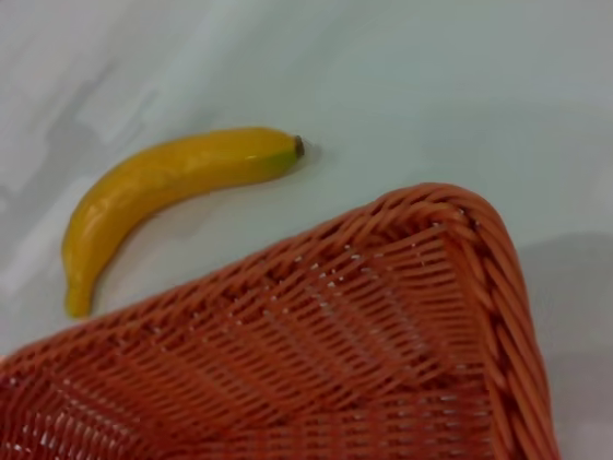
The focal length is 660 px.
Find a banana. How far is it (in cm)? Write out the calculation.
Pixel: (165, 187)
Edge pixels: (63, 268), (260, 128)
Size in the image = sqrt((260 - 63)**2 + (268 - 128)**2) = 242 px
True size ~ 15.8 cm
Distance = focal length * true size / size in the image = 660 * 15.8 / 242 = 43.1 cm
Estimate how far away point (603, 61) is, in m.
0.368
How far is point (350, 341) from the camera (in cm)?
30.4
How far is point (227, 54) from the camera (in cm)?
50.9
